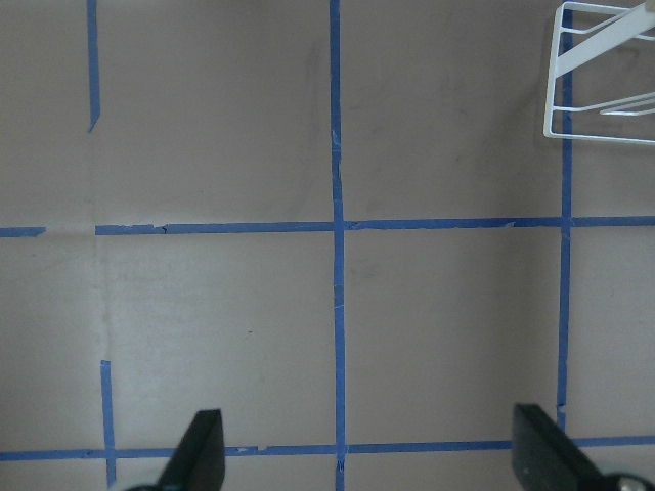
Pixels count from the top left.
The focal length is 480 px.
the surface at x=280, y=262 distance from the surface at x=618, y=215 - 354 millimeters
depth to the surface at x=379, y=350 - 501 millimeters
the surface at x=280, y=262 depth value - 493 millimeters
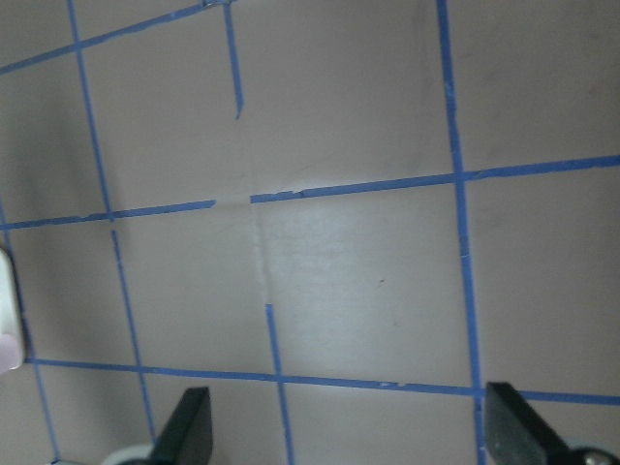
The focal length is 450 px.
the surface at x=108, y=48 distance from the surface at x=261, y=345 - 448 millimeters
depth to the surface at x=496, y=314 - 475 millimeters
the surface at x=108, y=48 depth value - 607 millimeters
